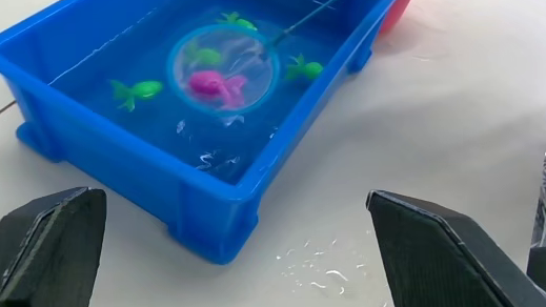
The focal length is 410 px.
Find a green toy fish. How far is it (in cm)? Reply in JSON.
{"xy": [230, 17], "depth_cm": 38.1}
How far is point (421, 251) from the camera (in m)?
0.075
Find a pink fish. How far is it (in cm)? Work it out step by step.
Location: (209, 85)
Endpoints: (190, 84), (240, 93)
Span in pixels = sqrt((240 - 190)**2 + (93 - 84)**2) = 51 px
True span ~ 3.5 cm
Depth = focal length * true span / span in pixels = 410 * 3.5 / 51 = 28.1 cm
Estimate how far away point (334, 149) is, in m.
0.313
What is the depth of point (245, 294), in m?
0.239
